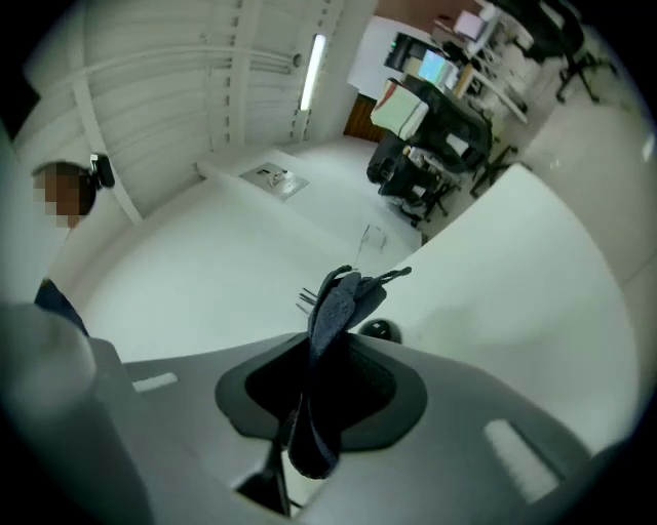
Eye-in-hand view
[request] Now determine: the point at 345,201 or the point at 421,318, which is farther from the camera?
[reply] the point at 345,201
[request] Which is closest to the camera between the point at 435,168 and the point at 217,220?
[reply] the point at 217,220
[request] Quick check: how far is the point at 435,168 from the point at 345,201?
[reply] 1.23 m
